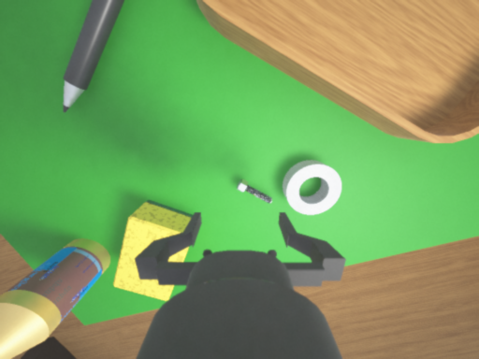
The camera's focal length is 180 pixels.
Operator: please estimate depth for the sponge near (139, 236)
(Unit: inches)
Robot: The camera is 7.3 inches from the sponge near (139, 236).
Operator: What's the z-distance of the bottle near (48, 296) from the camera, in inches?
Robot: Roughly 6.8 inches.
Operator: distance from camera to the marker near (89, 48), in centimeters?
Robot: Its depth is about 15.1 centimeters.
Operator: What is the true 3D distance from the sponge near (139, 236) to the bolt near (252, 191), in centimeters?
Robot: roughly 12.7 centimeters
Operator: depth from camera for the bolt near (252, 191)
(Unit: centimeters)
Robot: 20.2 centimeters, roughly.
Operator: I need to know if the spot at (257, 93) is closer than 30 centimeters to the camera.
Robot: Yes
